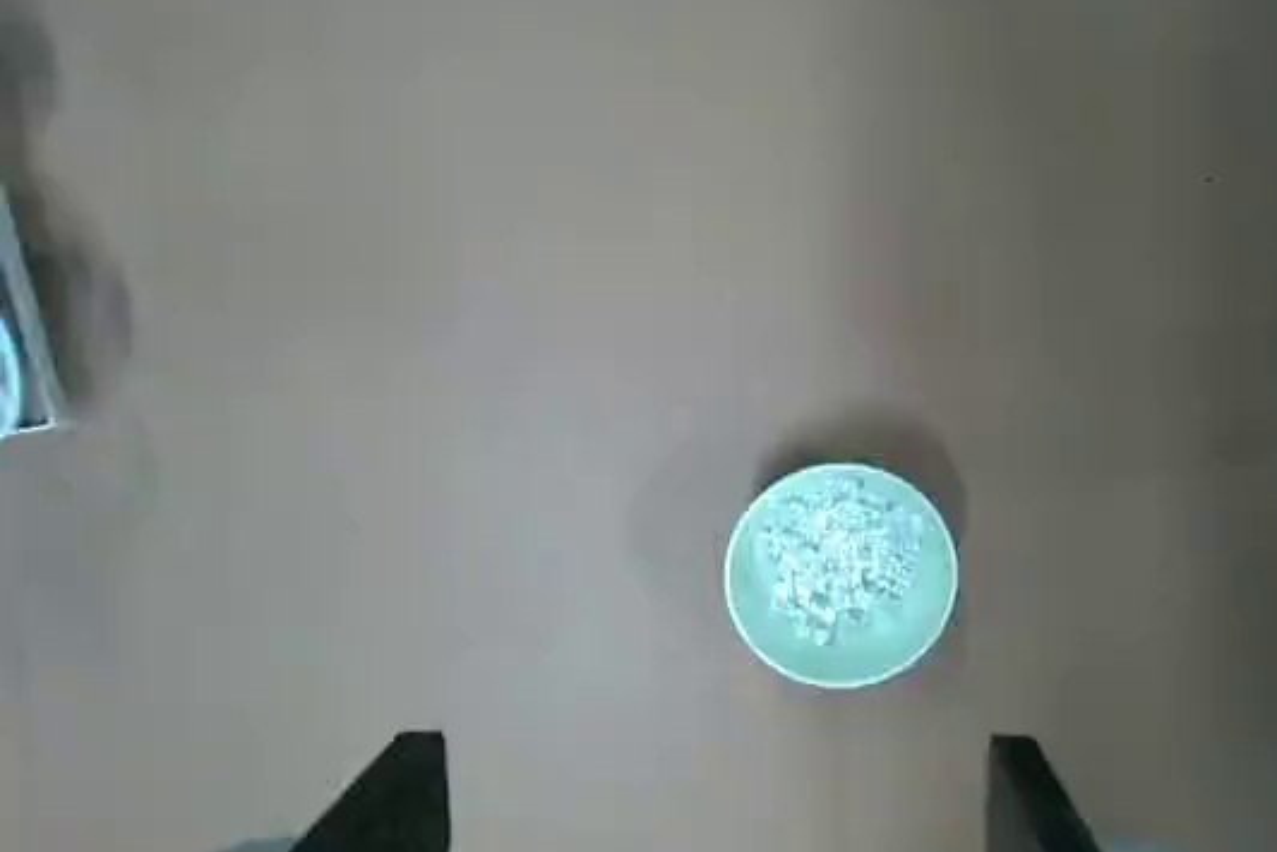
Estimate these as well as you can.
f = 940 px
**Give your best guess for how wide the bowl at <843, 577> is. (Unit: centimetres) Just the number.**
13.8

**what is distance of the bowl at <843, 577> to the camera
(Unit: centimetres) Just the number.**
57.2

